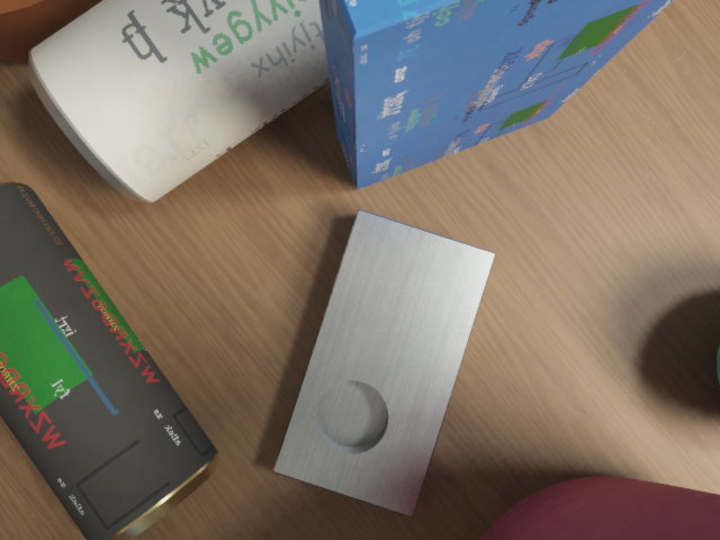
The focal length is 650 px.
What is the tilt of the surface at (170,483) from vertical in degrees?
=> 54
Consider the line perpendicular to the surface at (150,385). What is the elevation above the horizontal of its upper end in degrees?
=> 20
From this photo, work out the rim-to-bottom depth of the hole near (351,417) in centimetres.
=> 1.3
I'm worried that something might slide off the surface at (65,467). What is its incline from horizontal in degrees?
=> 19
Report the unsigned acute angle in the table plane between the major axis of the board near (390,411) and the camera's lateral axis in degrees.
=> 72
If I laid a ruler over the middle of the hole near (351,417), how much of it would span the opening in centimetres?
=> 2.8
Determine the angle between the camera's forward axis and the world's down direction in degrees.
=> 2
